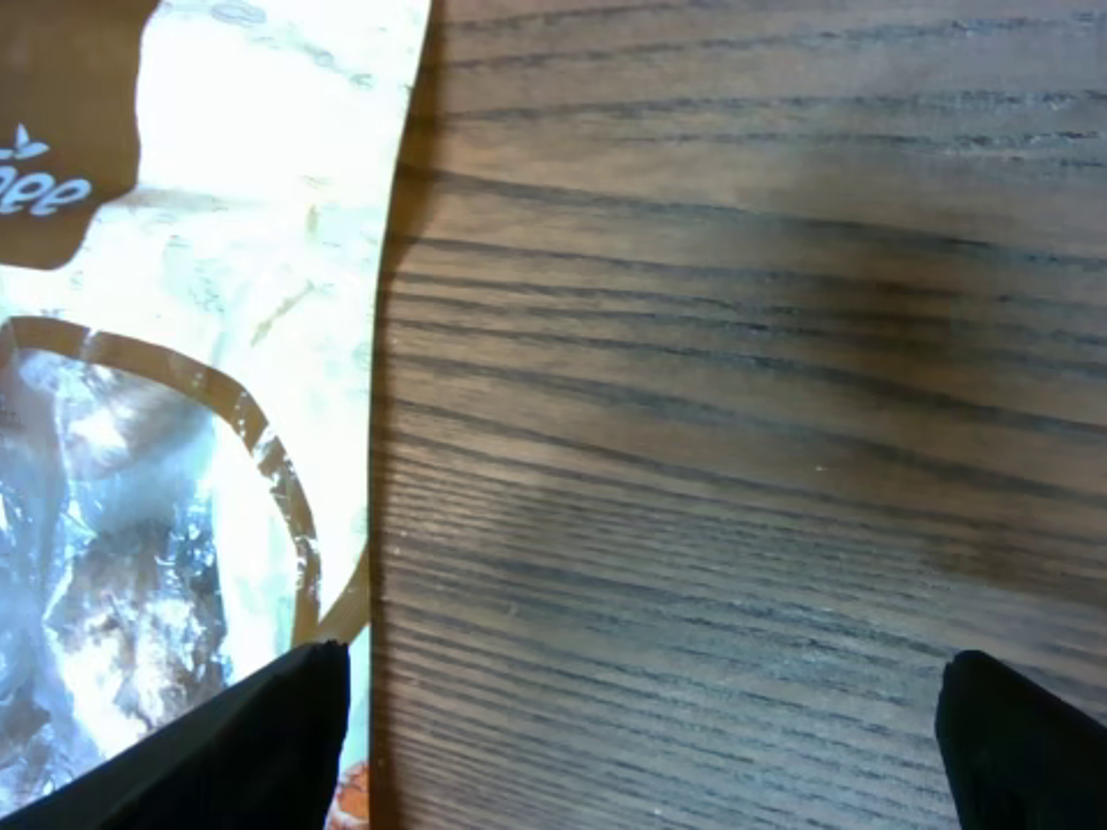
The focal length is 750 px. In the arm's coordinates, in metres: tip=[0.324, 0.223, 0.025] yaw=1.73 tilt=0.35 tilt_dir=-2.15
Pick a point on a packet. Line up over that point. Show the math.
Packet: at (160, 137)
Spot straight below the gripper: (700, 583)
Offset right in the image ≈ -0.105 m
Offset up in the image ≈ 0.077 m
Image right, in the arm's axes = (cos(yaw), sin(yaw)) = (cos(1.73), sin(1.73)) = (-0.159, 0.987)
Image up, in the arm's axes = (-sin(yaw), cos(yaw)) = (-0.987, -0.159)
Move = offset right × image right + offset up × image up = -0.105 × (-0.159, 0.987) + 0.077 × (-0.987, -0.159) = (-0.059, -0.116) m
New position = tip + move = (0.324, 0.223) + (-0.059, -0.116) = (0.265, 0.107) m
Distance to move = √((-0.059)² + (-0.116)²) = 0.130 m
Lined up before the move (within 0.02 m)? 0.130 ≥ 0.02, so no
